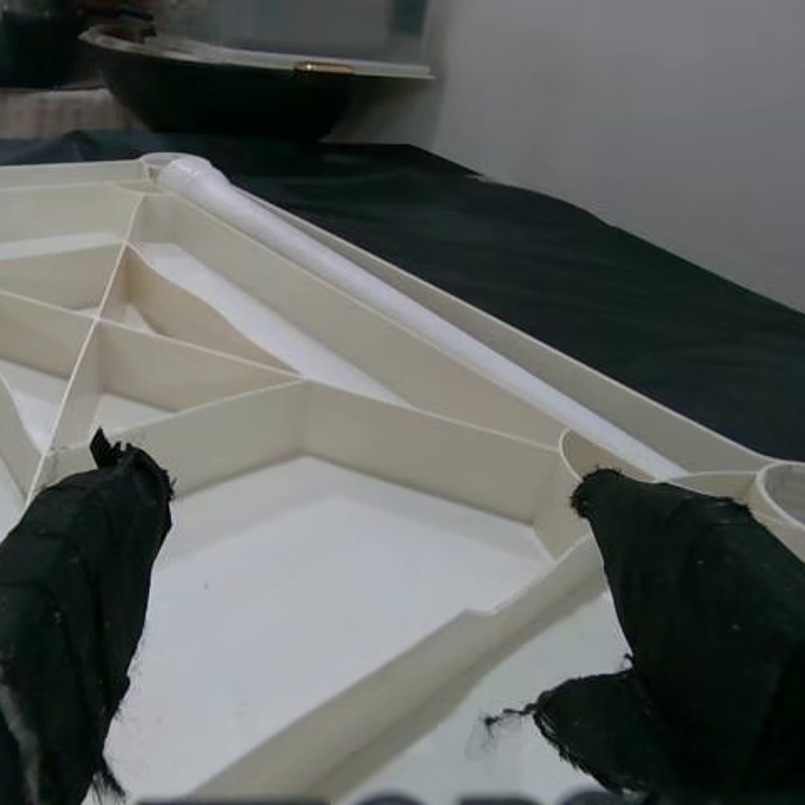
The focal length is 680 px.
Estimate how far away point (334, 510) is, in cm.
23.6
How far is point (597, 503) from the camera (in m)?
0.098
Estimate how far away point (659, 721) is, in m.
0.082
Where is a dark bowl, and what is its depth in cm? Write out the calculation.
Pixel: (138, 79)
Edge pixels: (99, 67), (338, 121)
Size in pixels = √((338 - 99)² + (121 - 67)²) = 245 px
Real size ≈ 28.7 cm
Distance from the camera = focal length · real size / size in pixels = 680 · 28.7 / 245 = 79.7 cm
